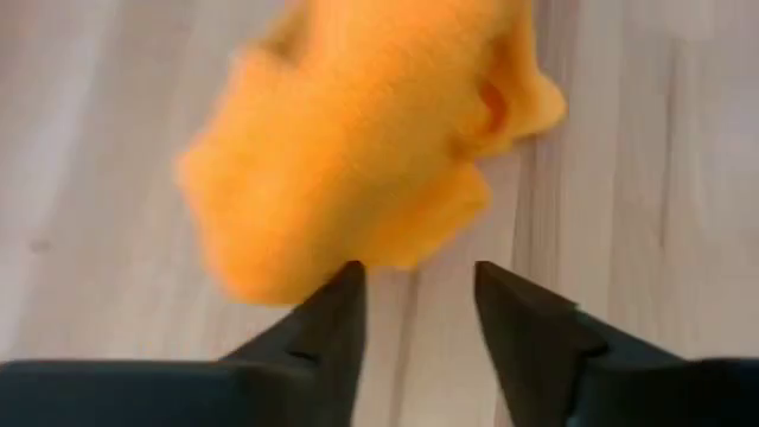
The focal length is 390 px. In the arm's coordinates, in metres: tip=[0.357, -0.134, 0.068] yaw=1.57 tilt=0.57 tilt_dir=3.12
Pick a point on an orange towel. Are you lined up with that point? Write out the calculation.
Orange towel: pixel (388, 89)
Where the gripper would land: (402, 292)
Offset right in the image ≈ -0.009 m
Offset up in the image ≈ 0.045 m
Image right, in the arm's axes = (cos(yaw), sin(yaw)) = (cos(1.57), sin(1.57)) = (0.001, 1.000)
Image up, in the arm's axes = (-sin(yaw), cos(yaw)) = (-1.000, 0.001)
Move = offset right × image right + offset up × image up = -0.009 × (0.001, 1.000) + 0.045 × (-1.000, 0.001) = (-0.045, -0.009) m
New position = tip + move = (0.357, -0.134) + (-0.045, -0.009) = (0.312, -0.143) m
Distance to move = √((-0.045)² + (-0.009)²) = 0.046 m
Lined up (within 0.02 m)? 0.046 ≥ 0.02, so no
